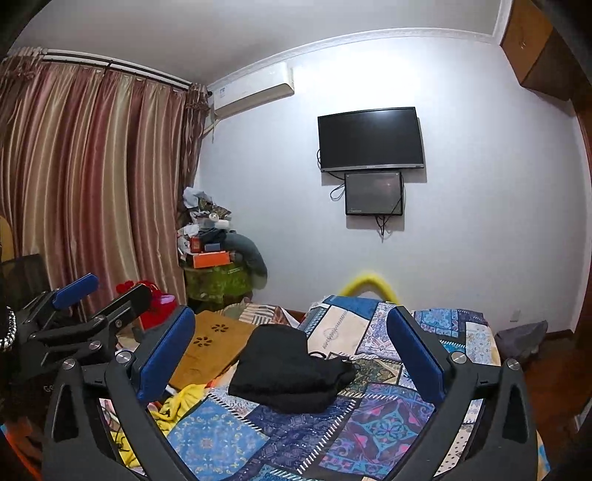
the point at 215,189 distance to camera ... 7 feet
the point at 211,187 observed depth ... 7 feet
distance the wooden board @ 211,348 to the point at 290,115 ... 6 feet
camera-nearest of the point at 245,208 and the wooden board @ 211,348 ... The wooden board @ 211,348
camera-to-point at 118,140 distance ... 4 feet
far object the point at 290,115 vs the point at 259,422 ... The point at 290,115
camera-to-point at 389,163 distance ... 4 feet
